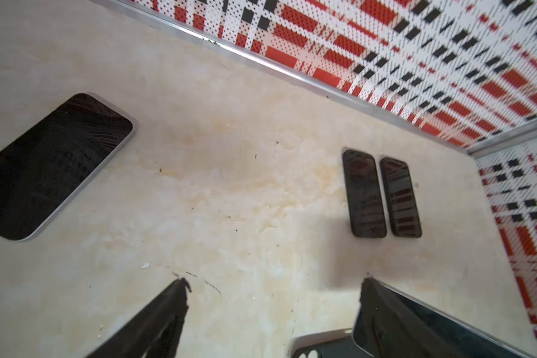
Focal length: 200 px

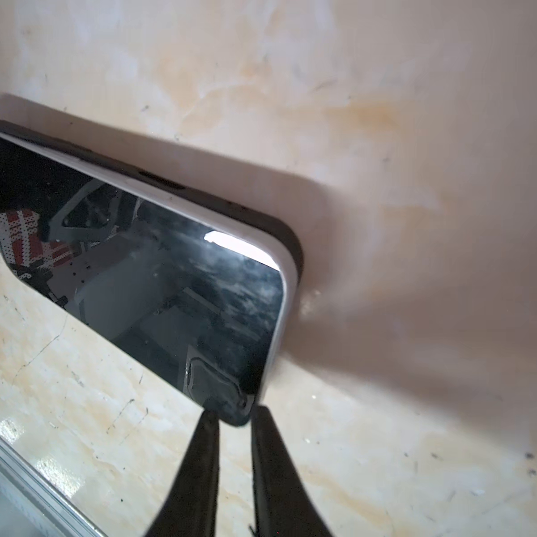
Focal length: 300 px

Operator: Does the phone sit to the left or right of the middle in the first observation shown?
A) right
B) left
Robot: A) right
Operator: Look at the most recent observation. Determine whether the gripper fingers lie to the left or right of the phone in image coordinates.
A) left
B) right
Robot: B) right
